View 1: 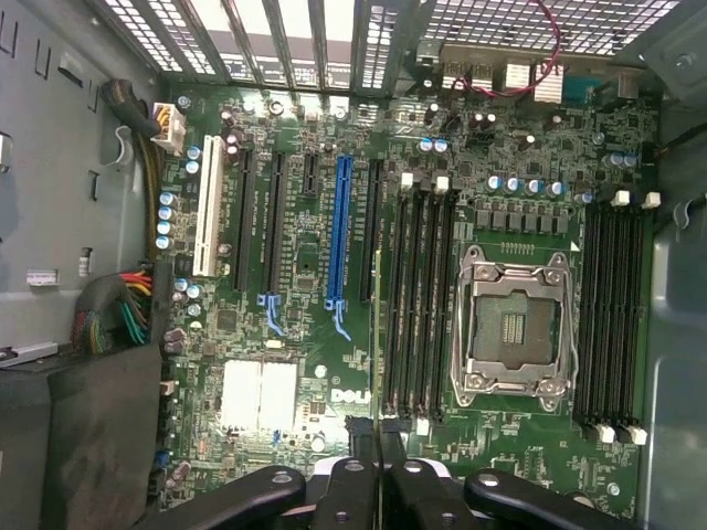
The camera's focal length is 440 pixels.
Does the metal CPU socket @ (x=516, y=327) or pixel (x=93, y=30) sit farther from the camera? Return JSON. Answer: {"result": "metal CPU socket @ (x=516, y=327)"}
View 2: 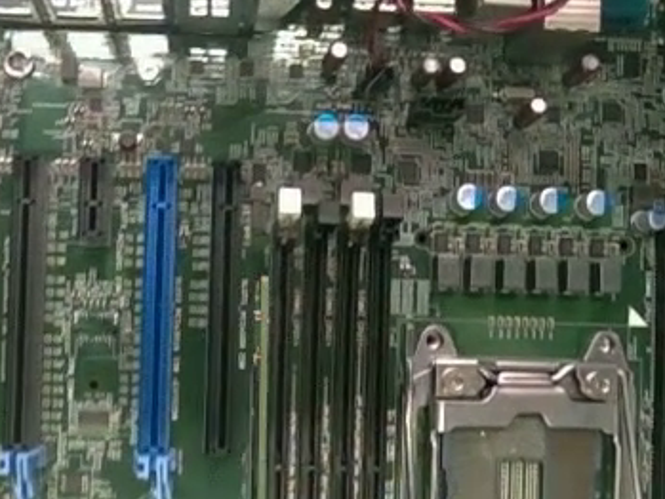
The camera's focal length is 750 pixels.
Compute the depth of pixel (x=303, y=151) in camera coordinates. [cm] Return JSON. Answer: {"result_cm": 24.4}
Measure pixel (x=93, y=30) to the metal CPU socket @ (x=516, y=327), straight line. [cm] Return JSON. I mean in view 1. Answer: {"result_cm": 28.3}
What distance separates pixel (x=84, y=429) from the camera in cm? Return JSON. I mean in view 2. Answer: {"result_cm": 22.3}
